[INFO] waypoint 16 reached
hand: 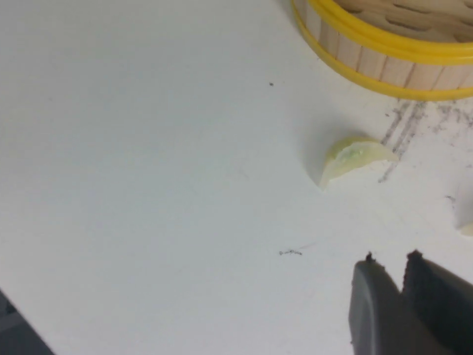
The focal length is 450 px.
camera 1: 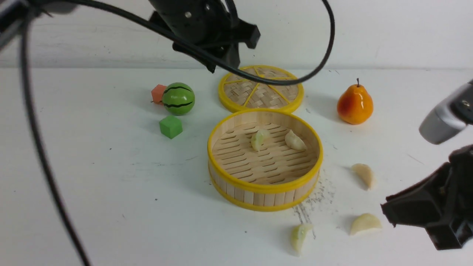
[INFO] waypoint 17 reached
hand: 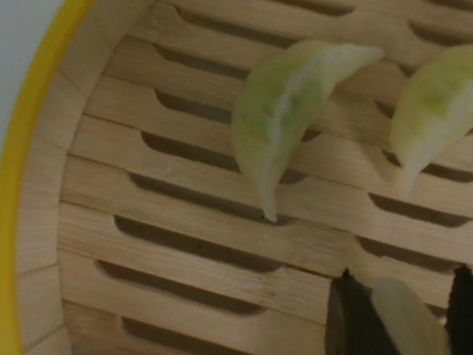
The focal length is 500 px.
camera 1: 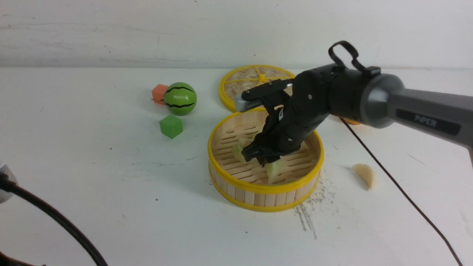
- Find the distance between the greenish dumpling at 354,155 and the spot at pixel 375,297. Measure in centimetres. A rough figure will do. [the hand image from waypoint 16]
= 25
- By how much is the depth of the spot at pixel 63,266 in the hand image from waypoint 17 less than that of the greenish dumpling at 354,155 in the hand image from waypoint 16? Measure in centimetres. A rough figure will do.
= 18
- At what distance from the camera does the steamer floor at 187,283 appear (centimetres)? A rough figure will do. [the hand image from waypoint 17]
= 15
